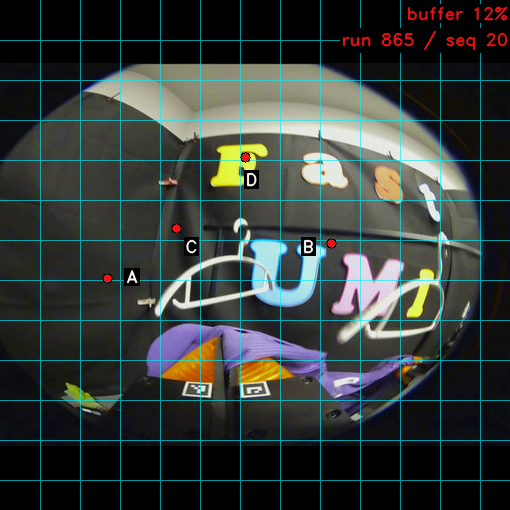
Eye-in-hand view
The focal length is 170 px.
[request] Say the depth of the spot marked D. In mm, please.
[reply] Roughly 819 mm.
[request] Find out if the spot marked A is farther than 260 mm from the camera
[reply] Yes.
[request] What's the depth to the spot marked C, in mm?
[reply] 833 mm or so.
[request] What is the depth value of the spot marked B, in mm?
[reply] Roughly 672 mm from the viewpoint.
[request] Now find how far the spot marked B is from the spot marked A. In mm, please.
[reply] Around 961 mm.
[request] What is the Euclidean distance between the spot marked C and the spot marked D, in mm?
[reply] Best guess: 610 mm.
